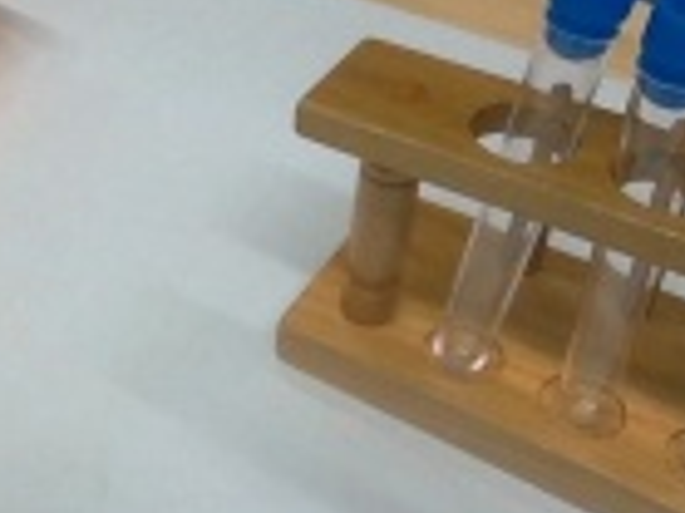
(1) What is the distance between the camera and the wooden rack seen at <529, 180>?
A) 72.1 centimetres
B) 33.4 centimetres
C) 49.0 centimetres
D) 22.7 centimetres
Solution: D
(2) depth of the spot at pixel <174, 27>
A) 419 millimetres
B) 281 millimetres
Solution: A
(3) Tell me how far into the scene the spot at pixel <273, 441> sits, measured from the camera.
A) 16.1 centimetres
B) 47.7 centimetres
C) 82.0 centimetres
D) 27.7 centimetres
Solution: D
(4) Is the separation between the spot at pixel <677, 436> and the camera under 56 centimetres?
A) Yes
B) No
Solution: A
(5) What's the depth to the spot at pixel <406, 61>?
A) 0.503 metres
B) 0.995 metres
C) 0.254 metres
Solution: C
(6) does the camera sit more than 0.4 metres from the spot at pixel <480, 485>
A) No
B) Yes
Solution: A
